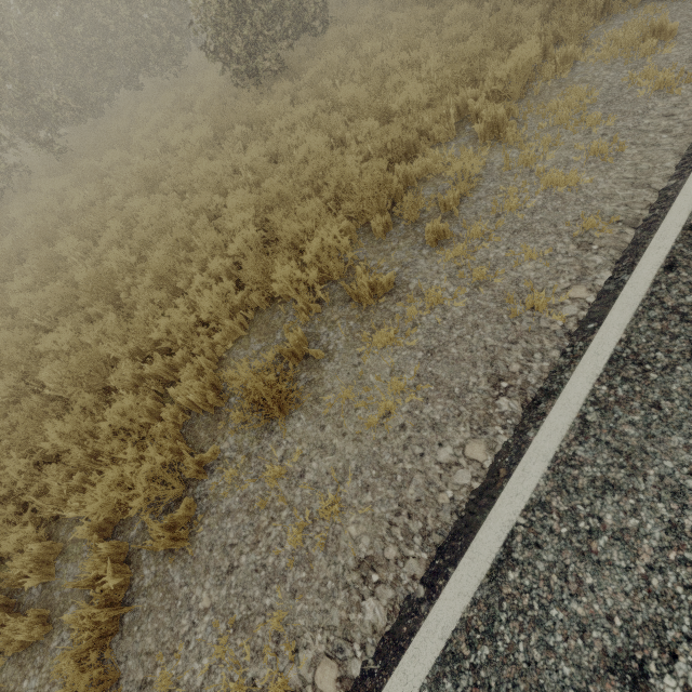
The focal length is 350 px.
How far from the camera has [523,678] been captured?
79.8 inches

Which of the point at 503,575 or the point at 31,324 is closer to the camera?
the point at 503,575

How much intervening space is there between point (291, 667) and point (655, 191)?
228 inches

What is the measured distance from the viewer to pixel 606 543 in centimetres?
225

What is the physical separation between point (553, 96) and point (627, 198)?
2961mm

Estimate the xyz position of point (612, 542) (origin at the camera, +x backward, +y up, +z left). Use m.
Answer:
(-2.24, -1.27, -1.72)

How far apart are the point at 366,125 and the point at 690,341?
249 inches

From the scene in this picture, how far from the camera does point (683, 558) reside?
2.08 metres

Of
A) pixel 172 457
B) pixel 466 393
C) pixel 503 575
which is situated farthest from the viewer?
pixel 172 457

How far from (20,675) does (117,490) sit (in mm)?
1793

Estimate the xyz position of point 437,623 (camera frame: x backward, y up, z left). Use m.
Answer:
(-2.31, -1.86, -0.61)

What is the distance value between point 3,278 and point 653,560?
12405 millimetres

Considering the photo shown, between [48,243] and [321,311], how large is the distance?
8778 millimetres

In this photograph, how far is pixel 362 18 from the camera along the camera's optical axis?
1098cm

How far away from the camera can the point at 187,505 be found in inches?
135

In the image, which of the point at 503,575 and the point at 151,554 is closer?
the point at 503,575

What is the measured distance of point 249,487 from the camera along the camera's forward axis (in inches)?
137

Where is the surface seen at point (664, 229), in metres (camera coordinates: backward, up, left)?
(-3.47, 1.16, -3.19)

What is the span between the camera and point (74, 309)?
22.5 feet

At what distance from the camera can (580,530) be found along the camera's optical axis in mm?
2330

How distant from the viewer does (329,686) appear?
2400mm

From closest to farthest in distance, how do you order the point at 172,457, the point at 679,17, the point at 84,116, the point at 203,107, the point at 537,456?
the point at 537,456 < the point at 172,457 < the point at 679,17 < the point at 203,107 < the point at 84,116
